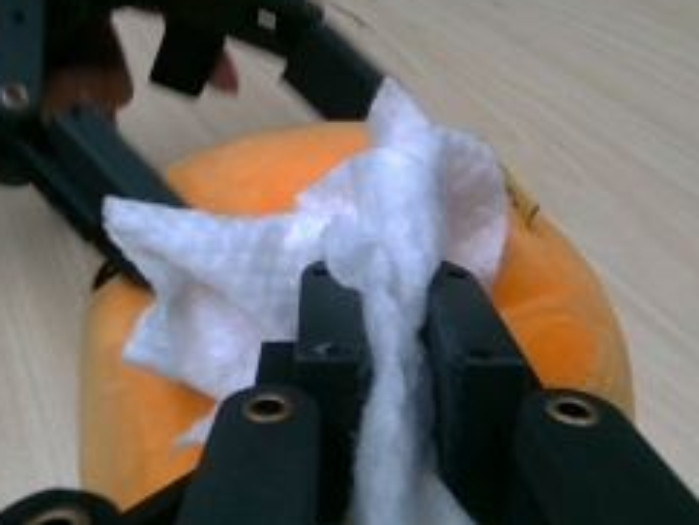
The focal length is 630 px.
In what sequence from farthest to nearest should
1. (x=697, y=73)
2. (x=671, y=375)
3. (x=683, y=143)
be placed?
1. (x=697, y=73)
2. (x=683, y=143)
3. (x=671, y=375)

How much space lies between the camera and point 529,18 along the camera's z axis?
1.249 feet

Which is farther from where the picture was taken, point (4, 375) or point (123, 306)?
point (4, 375)

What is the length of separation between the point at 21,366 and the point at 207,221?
6.16 inches

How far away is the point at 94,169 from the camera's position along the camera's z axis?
0.125 meters

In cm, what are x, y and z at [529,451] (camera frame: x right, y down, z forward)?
(1.8, 1.9, 6.5)

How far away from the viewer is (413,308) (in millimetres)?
93

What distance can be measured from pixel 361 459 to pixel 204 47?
0.515 feet

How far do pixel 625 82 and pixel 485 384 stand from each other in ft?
0.989

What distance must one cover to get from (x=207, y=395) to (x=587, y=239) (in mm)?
185

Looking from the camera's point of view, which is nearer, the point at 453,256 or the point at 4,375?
the point at 453,256

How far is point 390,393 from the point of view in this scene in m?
0.082

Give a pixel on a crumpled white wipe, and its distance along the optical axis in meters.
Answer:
(343,242), 0.100 meters

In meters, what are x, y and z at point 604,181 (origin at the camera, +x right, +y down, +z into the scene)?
(0.109, -0.035, 0.276)

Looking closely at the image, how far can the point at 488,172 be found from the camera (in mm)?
131

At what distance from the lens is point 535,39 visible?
362mm

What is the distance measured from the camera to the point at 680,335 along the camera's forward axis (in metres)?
0.219

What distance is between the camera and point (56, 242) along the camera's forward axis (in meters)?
0.265
